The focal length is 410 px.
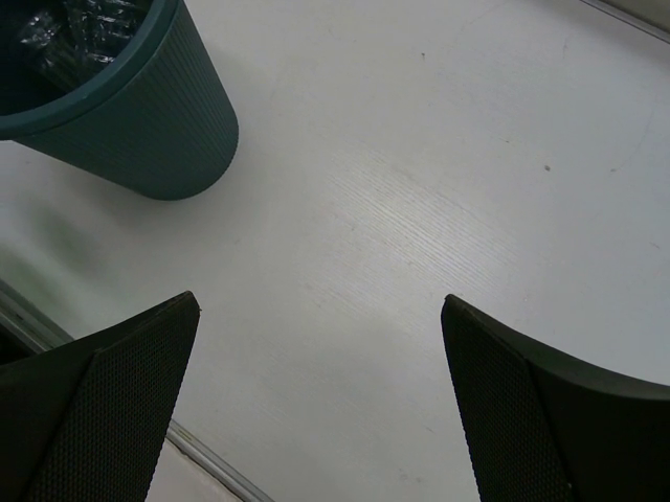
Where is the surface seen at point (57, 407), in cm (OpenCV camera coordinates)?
(-5.2, 2.8, 7.6)

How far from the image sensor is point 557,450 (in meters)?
0.073

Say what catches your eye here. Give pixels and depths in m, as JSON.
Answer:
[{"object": "bin", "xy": [147, 126], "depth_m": 0.324}]

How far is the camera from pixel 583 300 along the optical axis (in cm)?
44.4

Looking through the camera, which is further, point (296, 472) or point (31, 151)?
point (31, 151)

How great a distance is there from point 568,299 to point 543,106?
0.231 metres

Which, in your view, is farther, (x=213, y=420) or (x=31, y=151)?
(x=31, y=151)

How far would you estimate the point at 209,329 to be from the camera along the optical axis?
1.545 feet

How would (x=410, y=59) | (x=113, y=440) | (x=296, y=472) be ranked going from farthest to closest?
(x=410, y=59) → (x=296, y=472) → (x=113, y=440)

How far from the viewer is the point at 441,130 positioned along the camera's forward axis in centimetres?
49.0

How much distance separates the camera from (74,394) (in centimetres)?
8.1

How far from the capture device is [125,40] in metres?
0.317

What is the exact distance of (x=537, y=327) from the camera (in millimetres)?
443

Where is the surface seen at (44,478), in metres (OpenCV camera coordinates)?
(-0.053, 0.040, 0.074)

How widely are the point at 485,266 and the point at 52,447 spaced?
1.453ft

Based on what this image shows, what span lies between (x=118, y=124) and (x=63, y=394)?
27.6 cm

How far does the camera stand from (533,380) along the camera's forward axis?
0.082 meters

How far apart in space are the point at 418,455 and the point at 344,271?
0.212m
